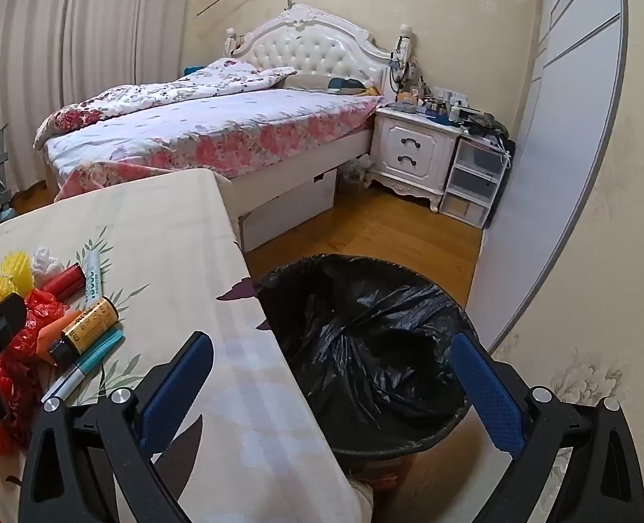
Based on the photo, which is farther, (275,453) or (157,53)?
(157,53)

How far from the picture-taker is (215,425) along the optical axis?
0.484 feet

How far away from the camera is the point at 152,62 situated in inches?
83.09

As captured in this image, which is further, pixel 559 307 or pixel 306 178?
pixel 306 178

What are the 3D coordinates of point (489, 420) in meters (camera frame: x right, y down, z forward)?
(0.053, 0.051, 0.071)

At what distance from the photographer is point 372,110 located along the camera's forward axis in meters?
1.566

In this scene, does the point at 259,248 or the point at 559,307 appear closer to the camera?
the point at 559,307

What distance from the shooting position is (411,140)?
1.591m

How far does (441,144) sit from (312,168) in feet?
2.643

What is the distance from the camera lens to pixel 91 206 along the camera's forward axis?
0.335 m

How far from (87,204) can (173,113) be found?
32.99 inches

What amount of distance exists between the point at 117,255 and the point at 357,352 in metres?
0.316

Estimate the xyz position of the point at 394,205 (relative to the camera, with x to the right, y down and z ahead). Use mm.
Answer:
(461, -358, 1776)

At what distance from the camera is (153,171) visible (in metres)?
0.609

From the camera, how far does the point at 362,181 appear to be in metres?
1.769

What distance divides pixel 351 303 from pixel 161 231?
265 mm

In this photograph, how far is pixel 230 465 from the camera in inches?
5.10

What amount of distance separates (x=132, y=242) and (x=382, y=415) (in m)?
0.341

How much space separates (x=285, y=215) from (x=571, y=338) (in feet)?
4.176

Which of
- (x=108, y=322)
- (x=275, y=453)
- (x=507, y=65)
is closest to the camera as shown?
(x=275, y=453)

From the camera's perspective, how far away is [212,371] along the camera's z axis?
0.176m

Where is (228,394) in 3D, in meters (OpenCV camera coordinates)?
(-0.061, 0.086, 0.166)

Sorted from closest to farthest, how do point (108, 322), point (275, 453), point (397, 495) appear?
point (275, 453) < point (108, 322) < point (397, 495)
